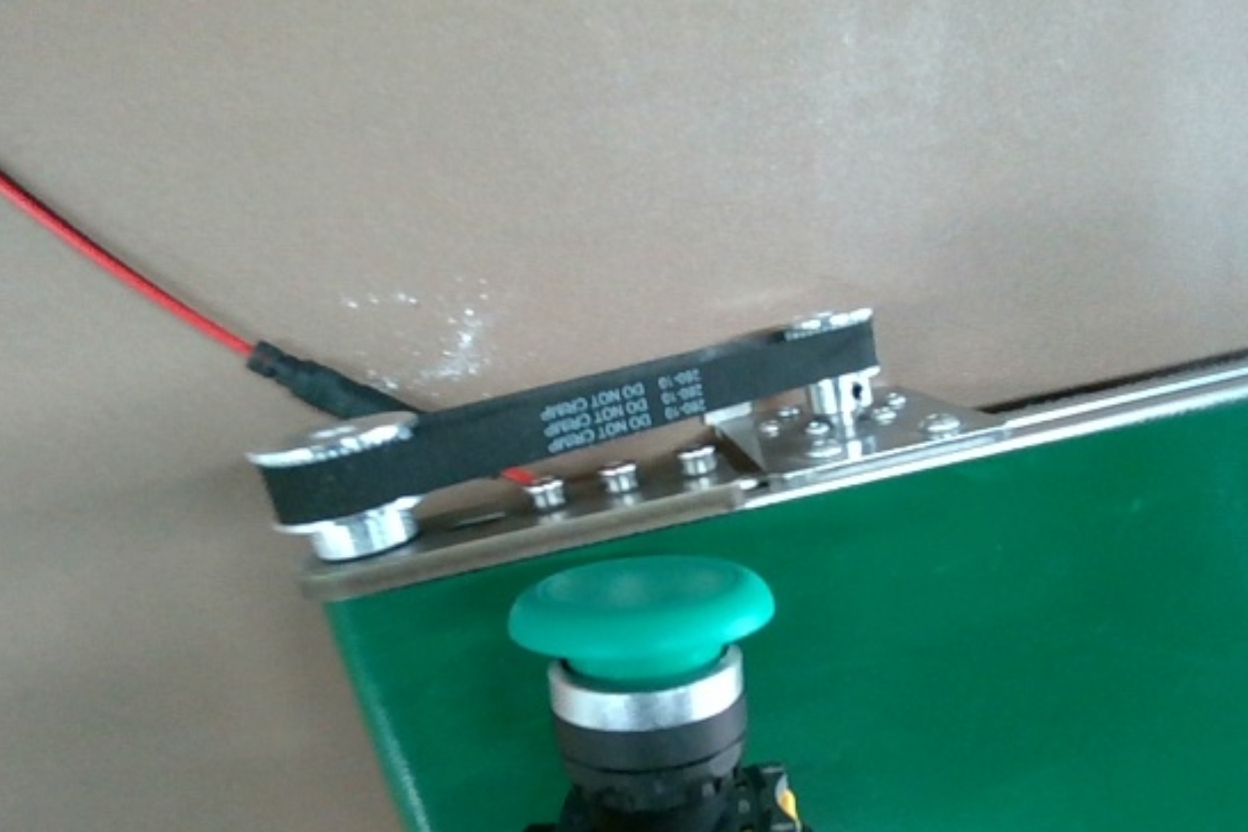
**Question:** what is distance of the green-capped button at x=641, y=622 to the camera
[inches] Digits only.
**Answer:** 4.9

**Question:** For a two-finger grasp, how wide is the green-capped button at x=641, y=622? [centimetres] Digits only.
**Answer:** 3.7

